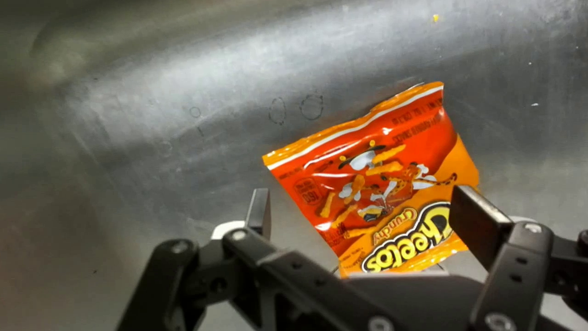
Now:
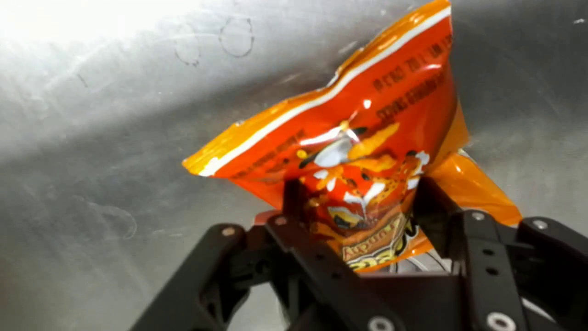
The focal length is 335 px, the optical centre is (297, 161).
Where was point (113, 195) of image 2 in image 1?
[206, 212]
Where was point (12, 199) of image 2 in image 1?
[132, 214]
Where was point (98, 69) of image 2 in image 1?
[213, 124]
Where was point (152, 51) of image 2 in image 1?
[253, 114]
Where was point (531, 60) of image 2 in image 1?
[505, 126]
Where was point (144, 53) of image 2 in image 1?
[247, 115]
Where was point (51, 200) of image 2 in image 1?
[159, 215]
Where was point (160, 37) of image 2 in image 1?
[260, 105]
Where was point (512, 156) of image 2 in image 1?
[494, 190]
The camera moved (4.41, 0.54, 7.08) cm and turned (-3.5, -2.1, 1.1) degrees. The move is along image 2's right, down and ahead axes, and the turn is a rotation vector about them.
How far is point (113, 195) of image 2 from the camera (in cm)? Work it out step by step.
Match in image 1: (206, 212)
Lens distortion: small
Without the rotation = (206, 212) rotated by (3.5, 2.1, -1.1) degrees = (220, 192)
Shift in x = 220 − 113 = 107 px
Pixels from centre = 220 − 297 = -77 px
Depth = (focal length × move right − pixels from centre × move ahead) / shift = (335 × 4.41 − (-77) × 7.08) / 107 = (1477.35 − (-545.16)) / 107 = 2022.51 / 107 = 18.9 cm
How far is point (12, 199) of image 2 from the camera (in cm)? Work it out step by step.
Match in image 1: (132, 214)
Lens distortion: small
Without the rotation = (132, 214) rotated by (3.5, 2.1, -1.1) degrees = (149, 195)
Shift in x = 149 − 12 = 137 px
Pixels from centre = 149 − 297 = -148 px
Depth = (focal length × move right − pixels from centre × move ahead) / shift = (335 × 4.41 − (-148) × 7.08) / 137 = (1477.35 − (-1047.84)) / 137 = 2525.19 / 137 = 18.4 cm
